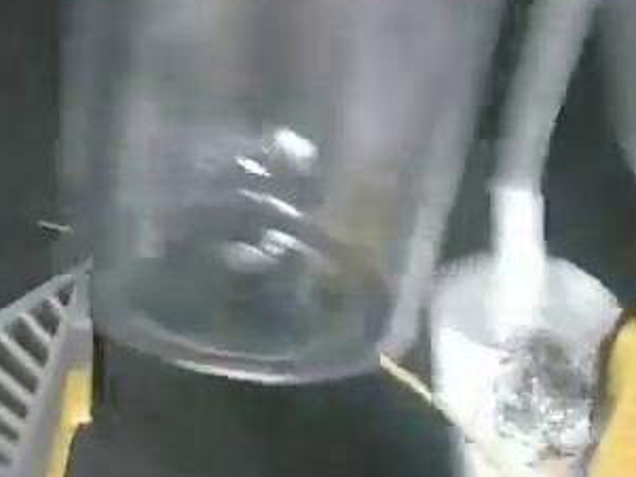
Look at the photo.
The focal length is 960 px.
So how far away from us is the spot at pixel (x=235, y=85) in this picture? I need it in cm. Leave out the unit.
12.8
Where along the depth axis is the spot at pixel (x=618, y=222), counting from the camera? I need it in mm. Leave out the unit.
142
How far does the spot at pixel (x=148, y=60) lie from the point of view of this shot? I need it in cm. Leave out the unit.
12.6
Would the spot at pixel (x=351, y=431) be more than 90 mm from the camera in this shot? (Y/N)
Y
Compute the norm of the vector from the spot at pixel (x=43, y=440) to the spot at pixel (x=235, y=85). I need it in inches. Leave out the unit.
2.1
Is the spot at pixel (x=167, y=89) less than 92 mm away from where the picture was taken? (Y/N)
N
